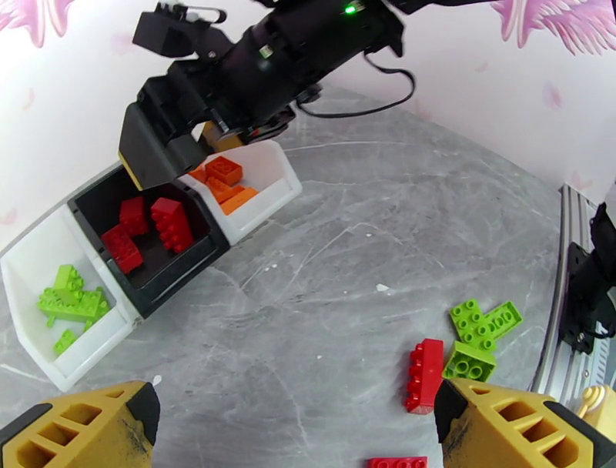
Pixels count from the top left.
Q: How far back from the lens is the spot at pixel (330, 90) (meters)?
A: 0.686
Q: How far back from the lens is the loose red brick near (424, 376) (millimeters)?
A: 242
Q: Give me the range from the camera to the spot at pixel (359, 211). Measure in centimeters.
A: 41.6
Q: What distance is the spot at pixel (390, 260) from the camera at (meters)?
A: 0.363
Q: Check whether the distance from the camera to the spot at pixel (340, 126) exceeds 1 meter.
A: No
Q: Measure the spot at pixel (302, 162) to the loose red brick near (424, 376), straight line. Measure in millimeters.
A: 355
